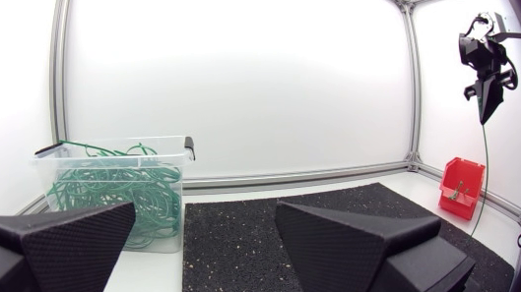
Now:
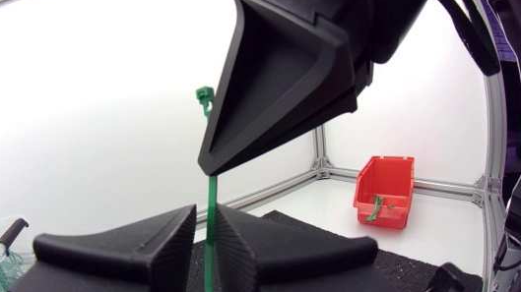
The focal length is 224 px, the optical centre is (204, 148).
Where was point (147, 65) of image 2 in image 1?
[296, 35]
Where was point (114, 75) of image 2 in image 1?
[270, 37]
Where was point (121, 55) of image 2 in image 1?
[276, 22]
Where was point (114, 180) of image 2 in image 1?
[258, 126]
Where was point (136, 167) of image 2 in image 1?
[278, 119]
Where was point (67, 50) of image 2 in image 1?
[228, 7]
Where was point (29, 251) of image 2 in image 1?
hidden
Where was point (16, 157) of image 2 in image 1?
[167, 90]
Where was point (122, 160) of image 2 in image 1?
[268, 111]
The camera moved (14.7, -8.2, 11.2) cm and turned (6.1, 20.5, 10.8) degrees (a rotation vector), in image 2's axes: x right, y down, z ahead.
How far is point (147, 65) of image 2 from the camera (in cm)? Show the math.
In image 1: (296, 35)
Lens distortion: too large to triangulate
Estimated depth ≈ 55.3 cm
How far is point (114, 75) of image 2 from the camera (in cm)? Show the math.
In image 1: (270, 37)
Lens distortion: too large to triangulate
Estimated depth ≈ 51.8 cm
